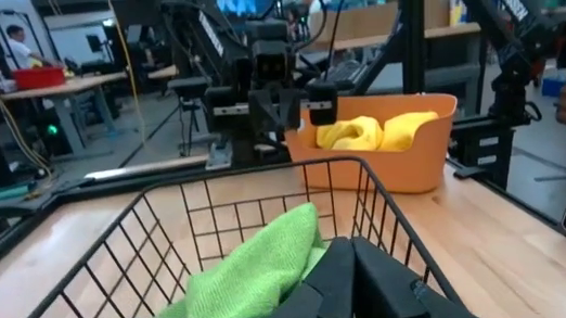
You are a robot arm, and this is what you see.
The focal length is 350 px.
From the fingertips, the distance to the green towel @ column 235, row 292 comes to 5.9 inches.
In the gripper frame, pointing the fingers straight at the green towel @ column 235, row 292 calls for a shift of 2.6 inches left and 3.3 inches down.
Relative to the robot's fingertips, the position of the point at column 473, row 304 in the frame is lower.
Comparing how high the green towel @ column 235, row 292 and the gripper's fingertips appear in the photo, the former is lower.
